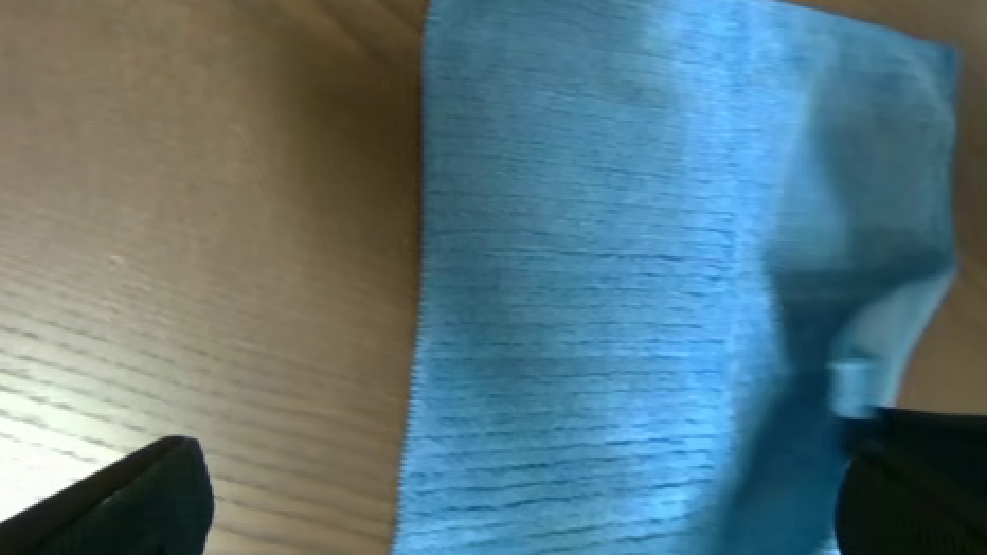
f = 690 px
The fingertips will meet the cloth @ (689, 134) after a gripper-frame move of 7.8 cm right, 2.6 cm down and 23.1 cm forward.
